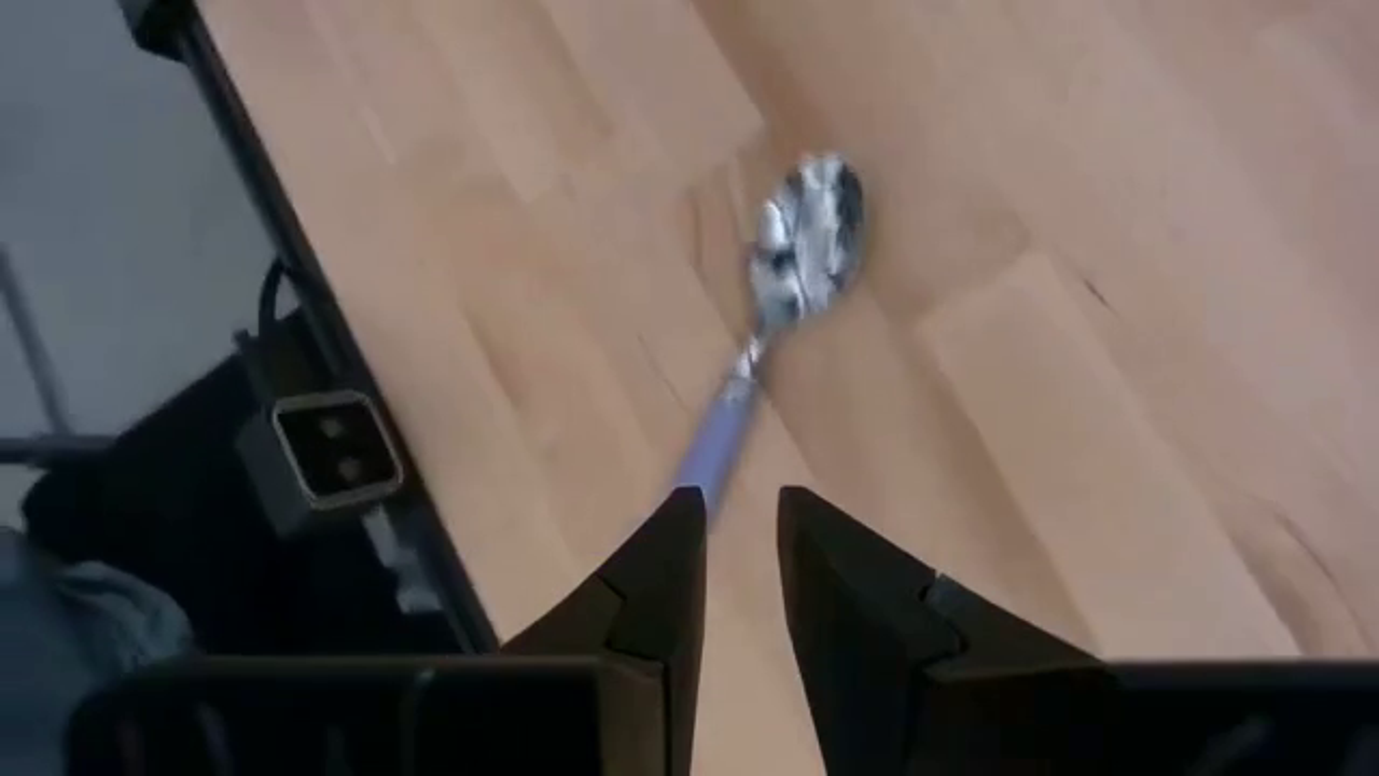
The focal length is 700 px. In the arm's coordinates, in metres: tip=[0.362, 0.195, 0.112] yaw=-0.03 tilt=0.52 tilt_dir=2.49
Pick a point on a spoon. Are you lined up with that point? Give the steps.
Spoon: at (806, 248)
Going straight down, the gripper lands at: (880, 430)
Error right in the image ≈ -0.021 m
Error up in the image ≈ 0.055 m
Image right, in the arm's axes = (cos(yaw), sin(yaw)) = (cos(-0.03), sin(-0.03)) = (1.000, -0.030)
Image up, in the arm's axes = (-sin(yaw), cos(yaw)) = (0.030, 1.000)
Move = error right × image right + error up × image up = -0.021 × (1.000, -0.030) + 0.055 × (0.030, 1.000) = (-0.019, 0.056) m
New position = tip + move = (0.362, 0.195) + (-0.019, 0.056) = (0.343, 0.251) m
Distance to move = √((-0.019)² + 0.056²) = 0.059 m
Lined up (within 0.02 m)? 0.059 ≥ 0.02, so no
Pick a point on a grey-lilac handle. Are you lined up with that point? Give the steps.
Grey-lilac handle: at (705, 464)
Going straight down, the gripper lands at: (880, 430)
Error right in the image ≈ -0.058 m
Error up in the image ≈ -0.014 m
Image right, in the arm's axes = (cos(yaw), sin(yaw)) = (cos(-0.03), sin(-0.03)) = (1.000, -0.030)
Image up, in the arm's axes = (-sin(yaw), cos(yaw)) = (0.030, 1.000)
Move = error right × image right + error up × image up = -0.058 × (1.000, -0.030) + (-0.014) × (0.030, 1.000) = (-0.058, -0.012) m
New position = tip + move = (0.362, 0.195) + (-0.058, -0.012) = (0.304, 0.183) m
Distance to move = √((-0.058)² + (-0.012)²) = 0.059 m
Lined up (within 0.02 m)? 0.059 ≥ 0.02, so no
